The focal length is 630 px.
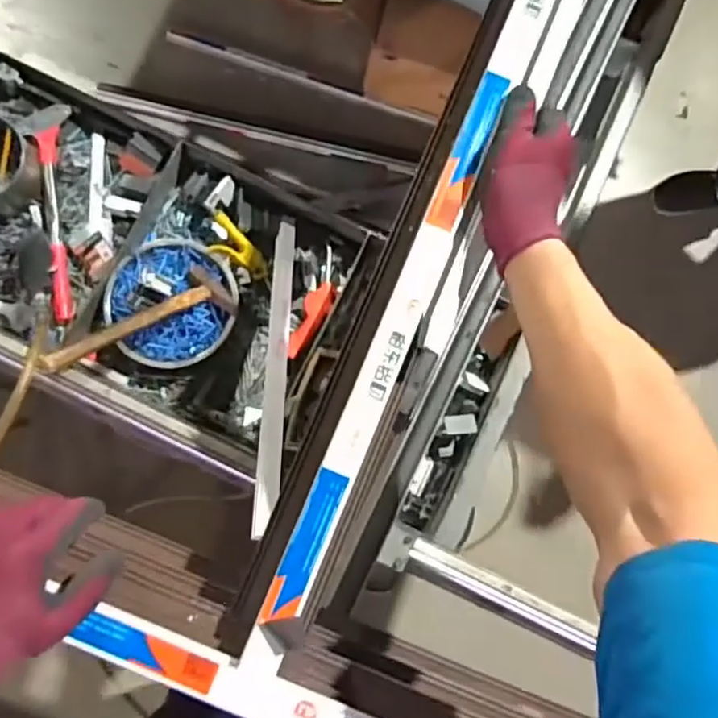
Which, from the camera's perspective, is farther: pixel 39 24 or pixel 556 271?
pixel 39 24

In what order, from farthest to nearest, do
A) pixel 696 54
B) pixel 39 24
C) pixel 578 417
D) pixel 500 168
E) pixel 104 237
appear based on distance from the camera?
pixel 696 54 → pixel 39 24 → pixel 104 237 → pixel 500 168 → pixel 578 417

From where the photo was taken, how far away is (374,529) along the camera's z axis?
2.317 feet

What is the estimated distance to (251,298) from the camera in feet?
3.481

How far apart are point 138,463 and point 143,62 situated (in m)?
1.026

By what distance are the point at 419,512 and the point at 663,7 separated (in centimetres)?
98.2

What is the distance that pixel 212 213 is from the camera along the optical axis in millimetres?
1028

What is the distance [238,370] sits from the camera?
1053 millimetres

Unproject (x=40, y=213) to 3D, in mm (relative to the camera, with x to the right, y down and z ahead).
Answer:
(-519, -238, 1002)

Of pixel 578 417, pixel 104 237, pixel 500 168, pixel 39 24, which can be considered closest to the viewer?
pixel 578 417

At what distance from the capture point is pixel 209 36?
5.314 ft

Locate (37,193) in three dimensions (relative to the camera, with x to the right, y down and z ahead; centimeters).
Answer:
(-52.2, -26.8, 99.6)

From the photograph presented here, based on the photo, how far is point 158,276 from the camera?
0.961 m

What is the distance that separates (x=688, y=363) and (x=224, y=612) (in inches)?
63.04

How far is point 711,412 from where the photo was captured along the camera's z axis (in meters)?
1.762

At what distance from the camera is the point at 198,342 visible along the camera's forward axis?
993 millimetres

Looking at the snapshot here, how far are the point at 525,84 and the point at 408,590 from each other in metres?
1.208

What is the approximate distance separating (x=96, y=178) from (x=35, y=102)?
0.546ft

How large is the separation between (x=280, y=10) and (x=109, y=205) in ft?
2.809

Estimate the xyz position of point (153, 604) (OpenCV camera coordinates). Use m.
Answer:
(-0.174, 0.207, 0.532)

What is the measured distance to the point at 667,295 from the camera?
1.739 m

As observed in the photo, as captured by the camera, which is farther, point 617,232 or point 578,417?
point 617,232

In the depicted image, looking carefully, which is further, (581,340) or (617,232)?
(617,232)
